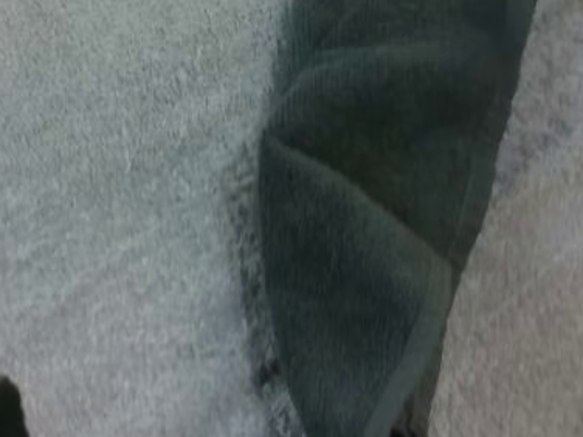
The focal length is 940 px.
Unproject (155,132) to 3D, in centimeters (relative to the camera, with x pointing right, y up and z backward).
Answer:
(-5.6, 3.5, -38.7)

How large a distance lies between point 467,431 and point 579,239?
3.88 inches

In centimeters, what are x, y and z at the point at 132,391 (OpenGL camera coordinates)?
(-5.7, -6.2, -34.0)

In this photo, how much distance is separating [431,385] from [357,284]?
48mm

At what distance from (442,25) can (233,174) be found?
0.352 feet

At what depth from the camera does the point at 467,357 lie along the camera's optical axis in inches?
14.51

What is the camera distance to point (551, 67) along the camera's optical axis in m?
0.42

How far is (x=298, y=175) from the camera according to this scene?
1.148 feet

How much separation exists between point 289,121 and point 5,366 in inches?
5.43

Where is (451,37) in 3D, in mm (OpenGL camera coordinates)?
(66, 75, -389)

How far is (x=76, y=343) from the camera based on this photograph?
34.4cm

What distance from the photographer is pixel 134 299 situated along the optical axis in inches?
13.97

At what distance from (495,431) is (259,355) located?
93mm

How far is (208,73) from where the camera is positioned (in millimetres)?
404

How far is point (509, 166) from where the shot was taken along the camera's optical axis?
40.1 cm

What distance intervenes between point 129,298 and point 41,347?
0.04 m

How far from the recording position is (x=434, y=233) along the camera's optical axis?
0.36 m

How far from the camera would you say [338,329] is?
0.33 meters
